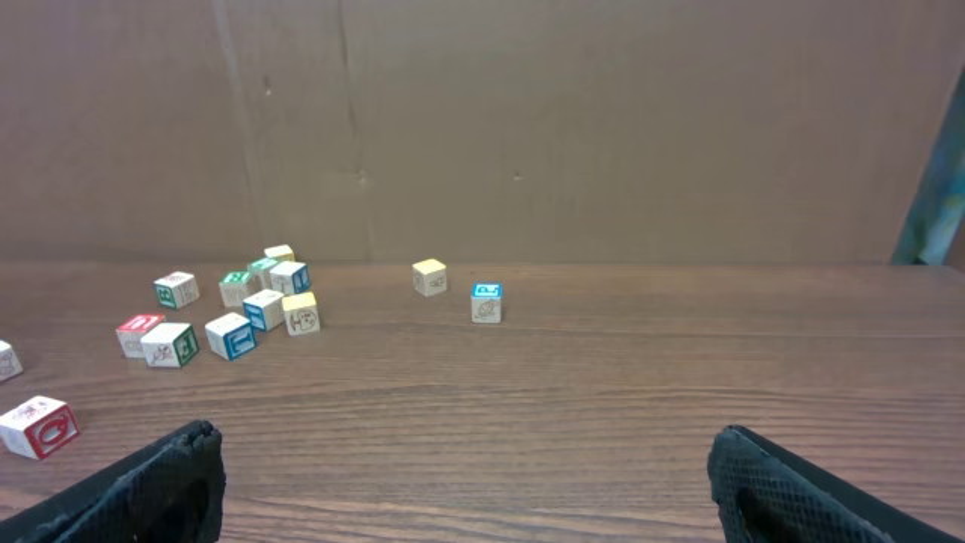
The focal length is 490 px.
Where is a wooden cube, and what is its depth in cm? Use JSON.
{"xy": [169, 344], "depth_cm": 43.5}
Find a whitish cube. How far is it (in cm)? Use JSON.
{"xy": [263, 303], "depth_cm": 48.7}
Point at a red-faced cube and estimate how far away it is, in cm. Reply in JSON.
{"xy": [38, 427], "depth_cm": 34.2}
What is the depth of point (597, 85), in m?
0.540
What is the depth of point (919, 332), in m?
0.459
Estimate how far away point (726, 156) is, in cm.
56.1
